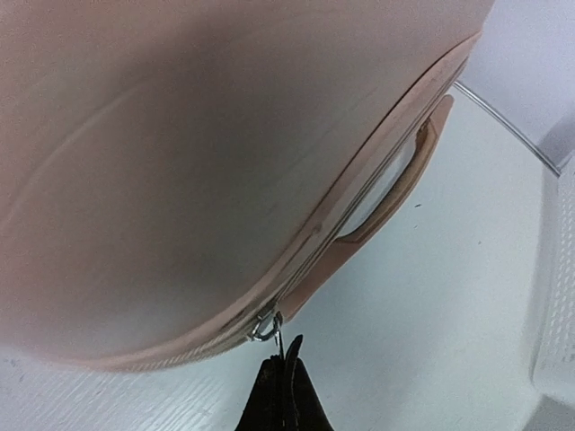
From the viewpoint of this photo, the pink side handle at pixel (395, 184) is 251 mm away.
From the viewpoint of this photo, the spot at (220, 391) is 185 mm away.
From the viewpoint of this photo, the spot at (253, 393) is 72 mm away.
From the viewpoint of this photo, the spot at (410, 200) is 259 mm away.
From the viewpoint of this photo, the spot at (389, 381) is 195 mm away.
From the viewpoint of this photo, the spot at (545, 172) is 299 mm away.
From the camera, the spot at (472, 218) is more distant than the spot at (223, 383) by 71 mm.
The spot at (410, 200) and the spot at (220, 391) sit about 218 mm from each other.
